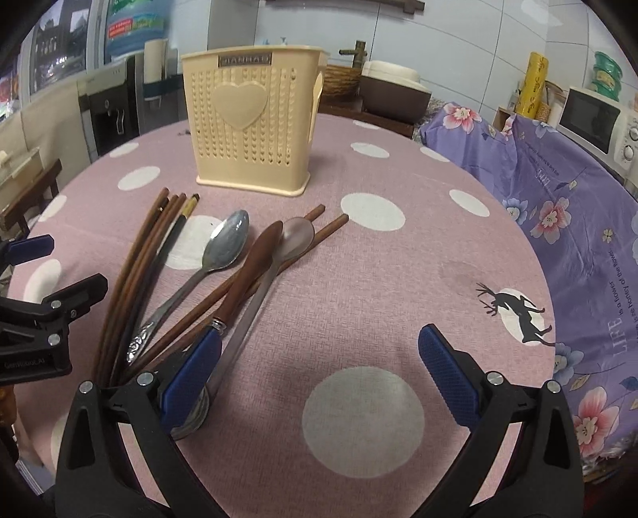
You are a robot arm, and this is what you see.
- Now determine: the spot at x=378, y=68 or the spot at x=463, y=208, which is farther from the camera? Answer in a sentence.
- Between the spot at x=378, y=68 and the spot at x=463, y=208, the one lying at greater depth is the spot at x=378, y=68.
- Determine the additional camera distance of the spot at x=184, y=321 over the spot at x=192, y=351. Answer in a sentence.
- Subtracting the depth of the spot at x=192, y=351 from that of the spot at x=184, y=321 gives 5.6 centimeters.
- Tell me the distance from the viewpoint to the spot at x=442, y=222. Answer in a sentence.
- The range from the camera to the spot at x=442, y=222 is 26.1 centimeters.
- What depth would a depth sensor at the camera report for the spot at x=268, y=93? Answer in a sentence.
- The spot at x=268, y=93 appears at a camera distance of 17.8 centimeters.
